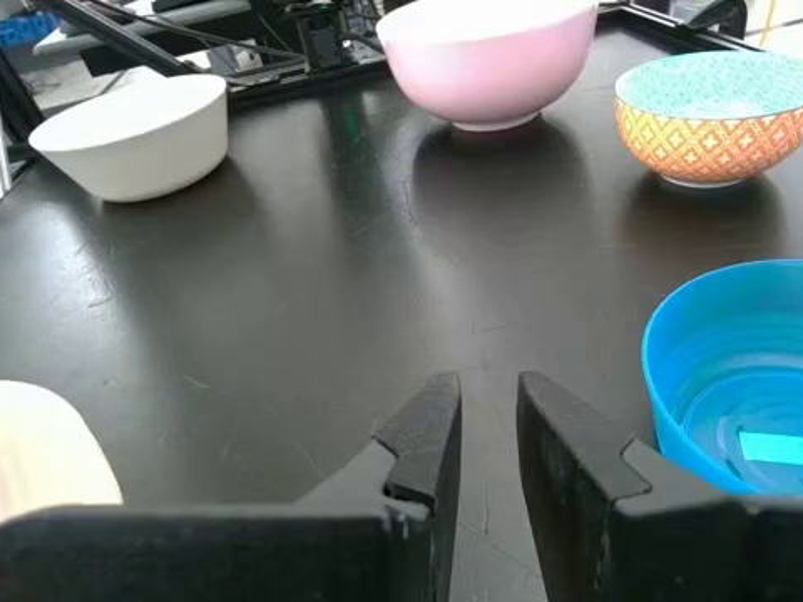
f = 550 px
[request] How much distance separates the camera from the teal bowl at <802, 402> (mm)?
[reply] 199 mm.
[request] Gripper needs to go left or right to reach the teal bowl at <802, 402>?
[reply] Right.
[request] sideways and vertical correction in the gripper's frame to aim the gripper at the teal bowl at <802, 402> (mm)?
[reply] 128 mm to the right and 48 mm down.
